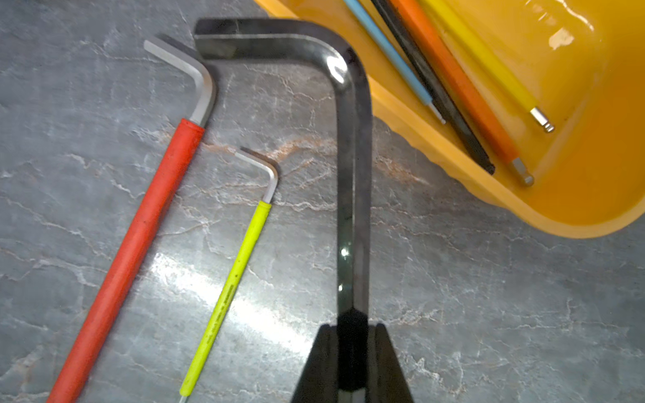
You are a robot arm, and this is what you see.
i need the depth for the lime-sleeved hex key at [227, 299]
Answer: 185 mm
Quick one: the yellow plastic storage box at [574, 226] or pixel [189, 332], which is farther out from the camera?
Answer: pixel [189, 332]
Compute the norm of the vector from pixel [265, 217] to the lime-sleeved hex key at [227, 299].
Answer: 52 mm
Next, the distance between pixel [584, 20] and the yellow plastic storage box at [574, 226].
Answer: 148 mm
400 mm: is pixel [574, 279] farther than that from the camera?
Answer: no
